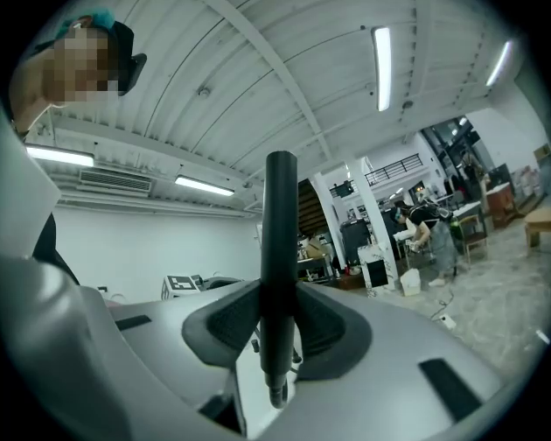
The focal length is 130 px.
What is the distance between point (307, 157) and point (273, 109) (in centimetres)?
140.7

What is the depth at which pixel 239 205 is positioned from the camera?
4.058 metres

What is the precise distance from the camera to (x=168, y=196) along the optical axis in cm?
253.5

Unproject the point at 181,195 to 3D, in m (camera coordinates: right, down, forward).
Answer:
(-2.195, -0.575, 2.688)

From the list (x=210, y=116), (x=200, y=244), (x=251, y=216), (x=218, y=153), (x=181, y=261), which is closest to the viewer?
(x=210, y=116)

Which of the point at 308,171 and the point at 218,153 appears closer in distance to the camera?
the point at 218,153

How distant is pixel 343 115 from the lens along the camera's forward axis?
1.615 metres

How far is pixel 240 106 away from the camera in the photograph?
4.150 feet

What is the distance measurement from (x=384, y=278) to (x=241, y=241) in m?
3.752

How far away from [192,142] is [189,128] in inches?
9.87

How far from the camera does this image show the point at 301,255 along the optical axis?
109.83 inches

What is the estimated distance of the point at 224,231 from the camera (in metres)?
3.704

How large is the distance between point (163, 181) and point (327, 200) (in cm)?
380.2

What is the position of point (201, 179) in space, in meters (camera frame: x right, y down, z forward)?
(-1.493, -0.816, 2.405)

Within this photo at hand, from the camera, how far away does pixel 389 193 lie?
249.13 inches

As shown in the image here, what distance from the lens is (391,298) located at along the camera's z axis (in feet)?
4.395

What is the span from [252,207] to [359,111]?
350.7cm

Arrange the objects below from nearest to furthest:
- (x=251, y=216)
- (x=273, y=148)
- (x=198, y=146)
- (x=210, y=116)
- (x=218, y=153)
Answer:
1. (x=210, y=116)
2. (x=198, y=146)
3. (x=218, y=153)
4. (x=273, y=148)
5. (x=251, y=216)

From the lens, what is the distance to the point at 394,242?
2022 mm

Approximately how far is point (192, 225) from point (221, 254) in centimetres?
106.5

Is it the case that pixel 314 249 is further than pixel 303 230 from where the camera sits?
No

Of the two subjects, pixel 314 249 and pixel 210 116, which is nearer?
pixel 210 116

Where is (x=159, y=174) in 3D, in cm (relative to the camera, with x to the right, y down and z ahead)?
(-202.6, -79.2, 180.7)
